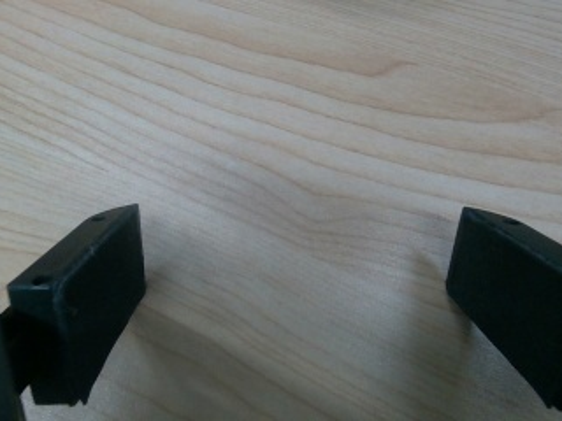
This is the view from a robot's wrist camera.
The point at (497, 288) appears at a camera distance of 7.8 centimeters.
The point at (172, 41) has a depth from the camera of 14.4 centimeters.
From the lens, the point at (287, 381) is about 9.2 centimeters away.
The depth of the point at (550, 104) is 13.6 centimeters.
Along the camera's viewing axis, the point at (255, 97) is 13.2 centimeters out.
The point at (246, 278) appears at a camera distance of 10.3 centimeters.
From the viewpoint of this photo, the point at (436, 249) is 10.9 centimeters away.
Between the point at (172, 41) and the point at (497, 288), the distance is 13.4 centimeters.
